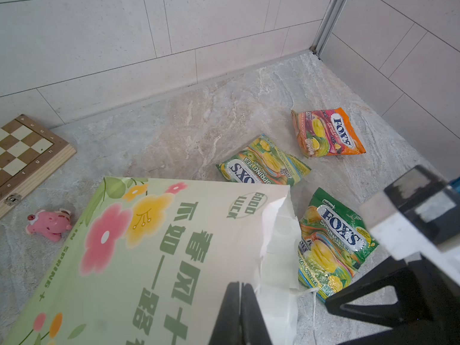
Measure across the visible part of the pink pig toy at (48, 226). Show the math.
Real size: about 4.3 cm
Edge pixels: (47, 211), (49, 239)
Size in the image = sqrt((49 - 47)^2 + (239 - 211)^2) = 28 px
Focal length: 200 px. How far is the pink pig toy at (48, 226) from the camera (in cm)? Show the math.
Depth = focal length * real size / size in the image = 200 * 4.3 / 28 = 30.7 cm
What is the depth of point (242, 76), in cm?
57.9
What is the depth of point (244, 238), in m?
0.11
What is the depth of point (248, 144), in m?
0.44
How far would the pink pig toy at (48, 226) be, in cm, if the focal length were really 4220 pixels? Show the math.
Depth = focal length * real size / size in the image = 4220 * 4.3 / 28 = 648.1 cm
